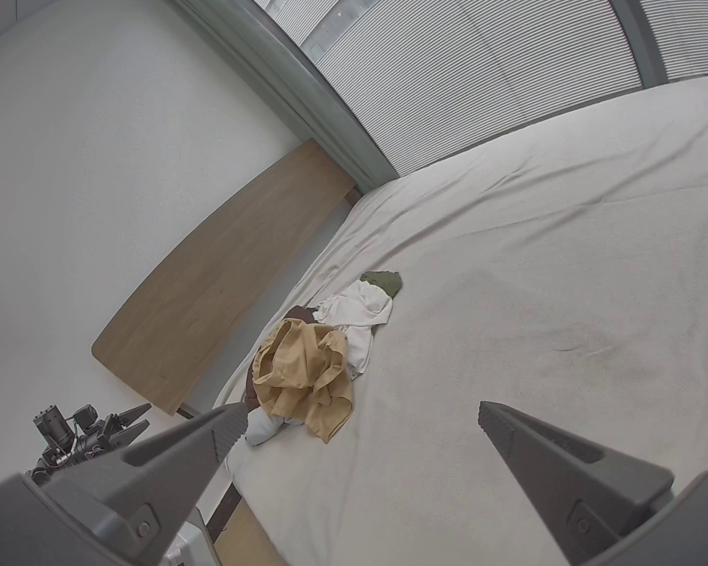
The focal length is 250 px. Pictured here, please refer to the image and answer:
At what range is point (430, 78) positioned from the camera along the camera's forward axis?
92.5 centimetres

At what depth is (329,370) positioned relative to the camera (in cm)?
46.7

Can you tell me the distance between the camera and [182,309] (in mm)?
847

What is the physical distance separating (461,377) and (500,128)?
45.50 inches

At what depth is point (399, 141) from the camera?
1242 millimetres

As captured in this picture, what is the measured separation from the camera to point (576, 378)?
0.737 ft

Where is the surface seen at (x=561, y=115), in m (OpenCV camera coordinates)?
(0.807, -0.655, 0.672)

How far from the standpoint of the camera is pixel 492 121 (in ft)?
3.052

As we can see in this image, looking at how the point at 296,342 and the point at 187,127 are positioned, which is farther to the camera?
the point at 187,127

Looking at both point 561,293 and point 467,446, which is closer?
point 467,446

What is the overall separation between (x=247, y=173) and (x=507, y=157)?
1.149m

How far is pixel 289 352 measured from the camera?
48.3 centimetres

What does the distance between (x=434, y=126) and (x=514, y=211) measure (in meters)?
0.855

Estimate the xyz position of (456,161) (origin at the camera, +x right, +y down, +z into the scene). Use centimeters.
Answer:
(44.1, -52.7, 96.6)

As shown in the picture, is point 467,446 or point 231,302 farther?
point 231,302

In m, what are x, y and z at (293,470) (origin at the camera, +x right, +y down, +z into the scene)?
(-0.117, 0.360, 0.406)

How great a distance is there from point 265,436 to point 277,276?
729 millimetres

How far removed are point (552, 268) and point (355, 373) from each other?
418mm

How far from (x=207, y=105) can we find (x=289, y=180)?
24.28 inches

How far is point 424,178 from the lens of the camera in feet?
3.438

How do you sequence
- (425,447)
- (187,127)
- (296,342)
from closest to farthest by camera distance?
(425,447), (296,342), (187,127)

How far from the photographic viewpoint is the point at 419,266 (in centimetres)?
60.9

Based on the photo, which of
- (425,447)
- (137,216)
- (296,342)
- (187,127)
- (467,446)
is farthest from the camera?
(187,127)
